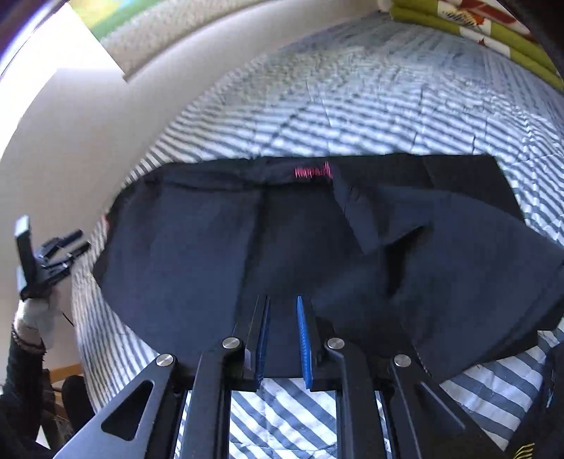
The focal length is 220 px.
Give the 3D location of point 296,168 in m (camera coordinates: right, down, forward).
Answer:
(0.014, -0.072, 0.203)

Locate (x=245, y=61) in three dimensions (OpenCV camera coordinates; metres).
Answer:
(-0.115, -0.572, 0.505)

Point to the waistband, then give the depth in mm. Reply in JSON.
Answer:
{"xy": [312, 172], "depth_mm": 194}

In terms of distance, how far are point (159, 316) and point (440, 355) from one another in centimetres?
27.3

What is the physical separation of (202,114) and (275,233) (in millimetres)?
420

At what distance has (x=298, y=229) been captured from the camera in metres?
0.183

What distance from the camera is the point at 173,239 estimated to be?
0.235 meters

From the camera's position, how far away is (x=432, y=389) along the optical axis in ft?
0.148

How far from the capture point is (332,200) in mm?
184

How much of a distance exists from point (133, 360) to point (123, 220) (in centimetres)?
23.4

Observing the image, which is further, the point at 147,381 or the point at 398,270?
the point at 398,270

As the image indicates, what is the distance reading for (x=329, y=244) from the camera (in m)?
0.169

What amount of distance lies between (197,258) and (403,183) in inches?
8.43

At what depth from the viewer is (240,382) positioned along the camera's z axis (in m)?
0.062

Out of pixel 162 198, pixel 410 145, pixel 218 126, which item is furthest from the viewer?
pixel 218 126

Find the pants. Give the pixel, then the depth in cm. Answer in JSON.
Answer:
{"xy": [211, 247], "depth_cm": 20.9}

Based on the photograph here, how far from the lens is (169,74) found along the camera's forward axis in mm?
391

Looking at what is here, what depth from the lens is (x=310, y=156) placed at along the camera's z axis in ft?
0.758

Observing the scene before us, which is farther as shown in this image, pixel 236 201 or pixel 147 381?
pixel 236 201
